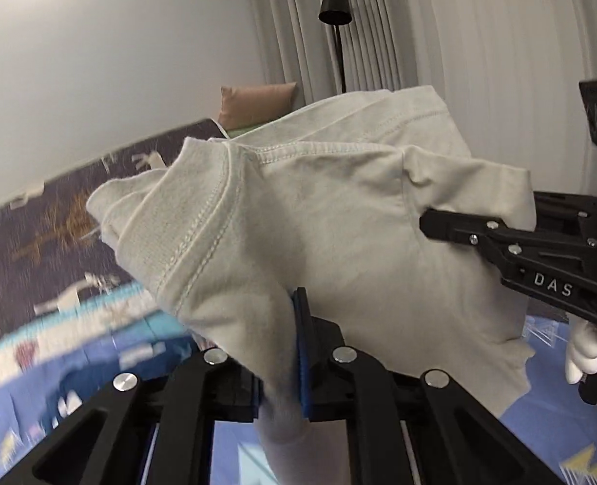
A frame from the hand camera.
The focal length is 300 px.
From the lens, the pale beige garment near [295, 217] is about 0.148 metres away.
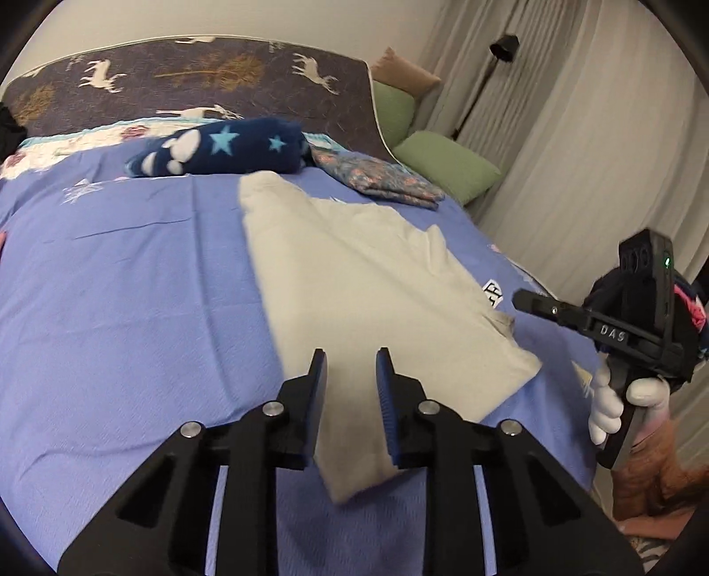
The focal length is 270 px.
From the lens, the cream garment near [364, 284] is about 0.208 metres away.
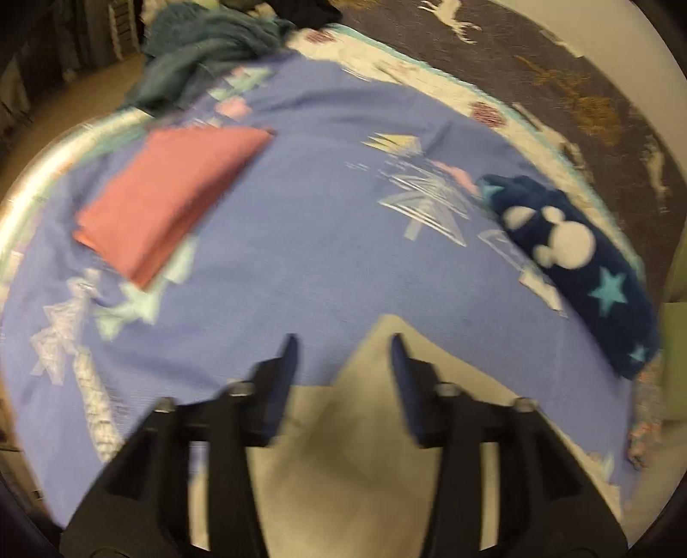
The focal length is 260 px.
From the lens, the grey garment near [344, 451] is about 0.118 metres away.
